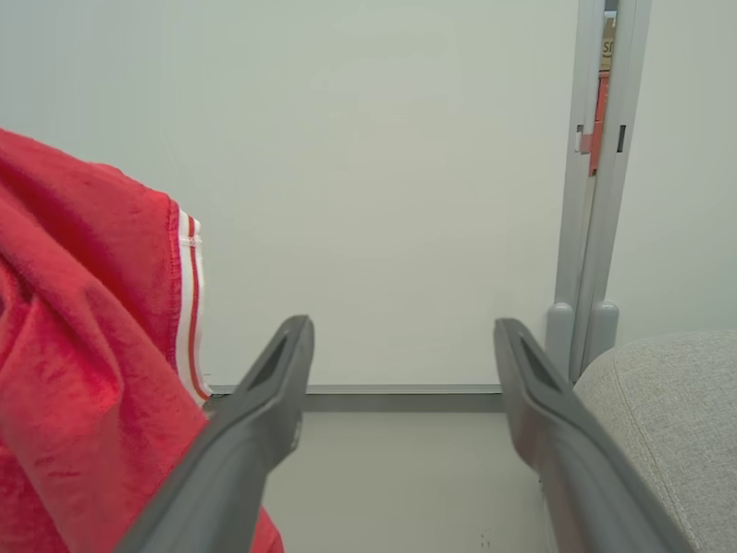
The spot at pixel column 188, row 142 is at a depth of 68.0 cm.
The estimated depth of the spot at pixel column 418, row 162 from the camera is 64.7 cm.
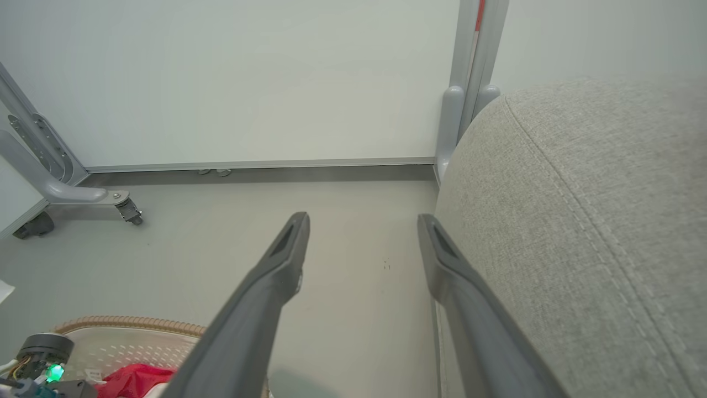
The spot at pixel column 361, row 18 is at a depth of 45.7 cm.
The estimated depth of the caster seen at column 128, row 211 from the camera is 60.2 cm.
